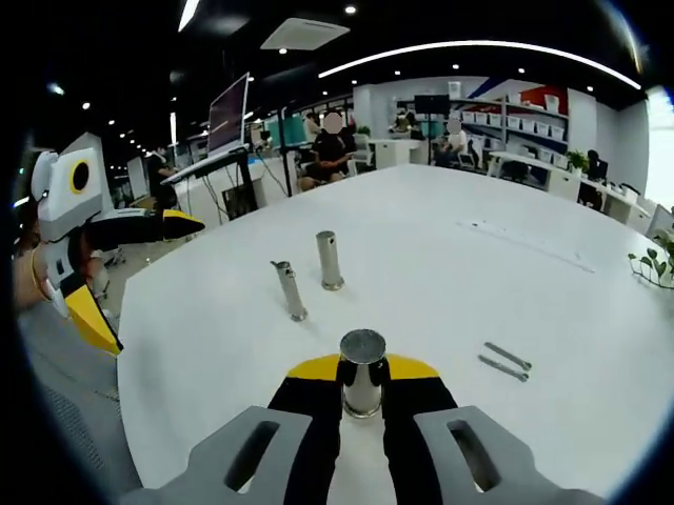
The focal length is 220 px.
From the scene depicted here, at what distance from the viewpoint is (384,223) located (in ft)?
1.29

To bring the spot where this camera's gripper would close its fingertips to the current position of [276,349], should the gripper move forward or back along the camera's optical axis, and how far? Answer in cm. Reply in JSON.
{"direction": "forward", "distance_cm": 5.5}

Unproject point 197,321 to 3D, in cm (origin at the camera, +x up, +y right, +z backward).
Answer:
(-7.6, -18.1, -21.0)

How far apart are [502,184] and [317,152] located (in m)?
2.04

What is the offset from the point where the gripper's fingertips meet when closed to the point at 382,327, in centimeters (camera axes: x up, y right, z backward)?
(-0.3, 2.5, -7.1)

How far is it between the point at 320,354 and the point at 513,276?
0.822ft

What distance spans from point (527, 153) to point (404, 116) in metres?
2.76

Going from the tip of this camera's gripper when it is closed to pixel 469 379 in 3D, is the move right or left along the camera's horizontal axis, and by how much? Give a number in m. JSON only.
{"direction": "right", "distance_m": 0.088}

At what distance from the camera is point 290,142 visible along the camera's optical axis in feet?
5.29

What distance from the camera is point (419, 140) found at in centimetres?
347.5

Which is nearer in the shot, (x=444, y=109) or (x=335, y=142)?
(x=335, y=142)

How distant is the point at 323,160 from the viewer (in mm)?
2231

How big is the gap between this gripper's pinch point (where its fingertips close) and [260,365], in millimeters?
96

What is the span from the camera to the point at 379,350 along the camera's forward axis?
0.10m

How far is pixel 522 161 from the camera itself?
210.9 cm

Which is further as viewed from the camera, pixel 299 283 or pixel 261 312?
pixel 299 283

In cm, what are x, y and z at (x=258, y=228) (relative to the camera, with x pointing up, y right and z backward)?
(5.8, -18.9, -42.7)

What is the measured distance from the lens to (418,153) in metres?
3.53

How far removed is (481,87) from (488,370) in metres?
5.96

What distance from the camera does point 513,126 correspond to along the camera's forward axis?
3.19 meters

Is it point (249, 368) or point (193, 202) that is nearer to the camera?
point (249, 368)

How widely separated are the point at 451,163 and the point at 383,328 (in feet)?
14.34

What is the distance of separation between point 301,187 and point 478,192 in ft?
6.24

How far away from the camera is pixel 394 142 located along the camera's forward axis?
306.0 cm

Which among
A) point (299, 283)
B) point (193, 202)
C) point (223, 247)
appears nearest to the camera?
point (299, 283)

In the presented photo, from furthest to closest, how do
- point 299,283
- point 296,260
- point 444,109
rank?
point 444,109 > point 296,260 > point 299,283

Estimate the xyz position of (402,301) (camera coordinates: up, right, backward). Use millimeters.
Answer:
(-46, 53, -223)
